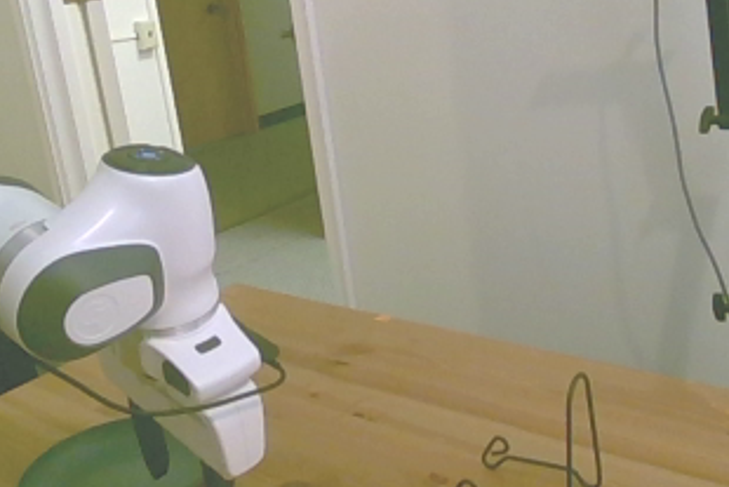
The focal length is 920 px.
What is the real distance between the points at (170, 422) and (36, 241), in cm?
22.4
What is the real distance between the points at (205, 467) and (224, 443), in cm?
7.7
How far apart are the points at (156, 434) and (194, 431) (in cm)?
11.3
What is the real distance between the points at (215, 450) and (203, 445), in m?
0.017
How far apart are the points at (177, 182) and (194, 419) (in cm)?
20.6
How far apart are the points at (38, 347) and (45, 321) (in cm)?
2.3
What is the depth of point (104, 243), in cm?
64.7
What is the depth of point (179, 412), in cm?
76.3
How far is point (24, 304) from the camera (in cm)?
61.7
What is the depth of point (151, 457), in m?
0.857
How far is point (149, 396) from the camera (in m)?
0.796
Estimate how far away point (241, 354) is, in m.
0.726
